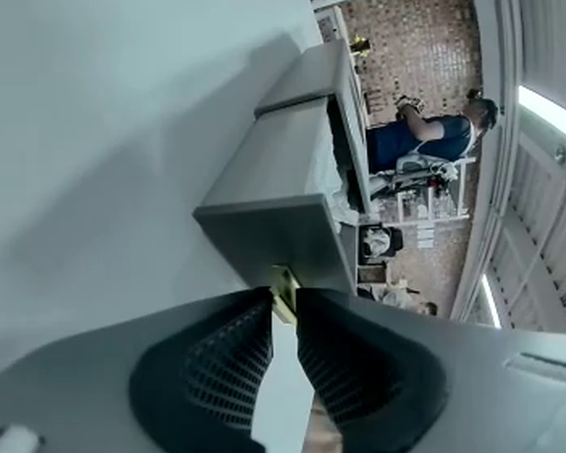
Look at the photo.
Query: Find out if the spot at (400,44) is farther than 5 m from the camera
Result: No.
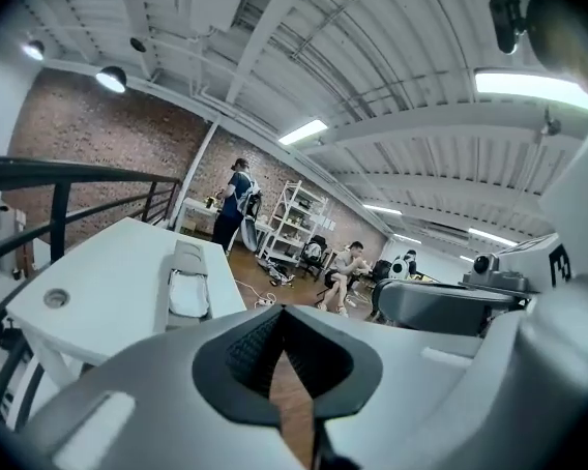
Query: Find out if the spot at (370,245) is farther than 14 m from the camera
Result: No.
